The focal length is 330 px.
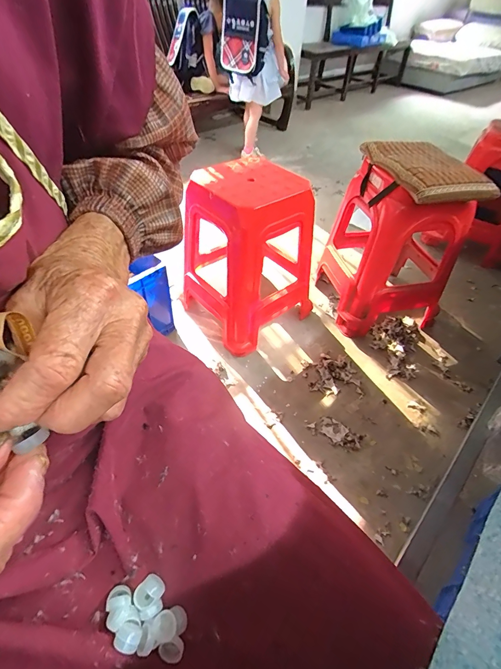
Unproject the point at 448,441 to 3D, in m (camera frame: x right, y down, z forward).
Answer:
(0.580, 0.312, 0.966)

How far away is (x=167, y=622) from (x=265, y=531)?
94 mm

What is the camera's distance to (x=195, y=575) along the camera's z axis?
0.236m

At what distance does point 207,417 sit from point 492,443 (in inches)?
34.91

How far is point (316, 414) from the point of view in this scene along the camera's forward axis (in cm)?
101.0

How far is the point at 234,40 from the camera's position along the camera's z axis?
187.0 centimetres

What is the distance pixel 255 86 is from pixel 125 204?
2.216m

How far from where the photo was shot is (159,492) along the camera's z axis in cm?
24.9

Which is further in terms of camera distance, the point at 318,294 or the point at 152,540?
the point at 318,294

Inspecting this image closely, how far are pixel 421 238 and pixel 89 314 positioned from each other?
1.915m

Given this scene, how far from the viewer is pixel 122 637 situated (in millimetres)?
218

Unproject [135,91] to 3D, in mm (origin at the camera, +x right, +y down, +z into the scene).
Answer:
(-83, -174, 237)

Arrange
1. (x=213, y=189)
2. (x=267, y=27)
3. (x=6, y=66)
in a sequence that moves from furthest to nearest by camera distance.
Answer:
1. (x=267, y=27)
2. (x=213, y=189)
3. (x=6, y=66)

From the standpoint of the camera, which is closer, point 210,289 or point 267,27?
point 210,289

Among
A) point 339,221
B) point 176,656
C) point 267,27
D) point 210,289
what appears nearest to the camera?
point 176,656

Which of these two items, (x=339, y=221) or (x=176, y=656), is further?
(x=339, y=221)

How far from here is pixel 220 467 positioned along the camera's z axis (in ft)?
0.832

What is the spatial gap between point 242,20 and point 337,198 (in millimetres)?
1112

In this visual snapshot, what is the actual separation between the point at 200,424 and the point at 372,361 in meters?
1.011

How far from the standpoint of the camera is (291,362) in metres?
1.145

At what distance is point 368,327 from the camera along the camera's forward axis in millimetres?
1205

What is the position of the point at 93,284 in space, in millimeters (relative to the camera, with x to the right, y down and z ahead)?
(-75, -24, 159)

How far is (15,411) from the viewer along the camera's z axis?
14.0 centimetres
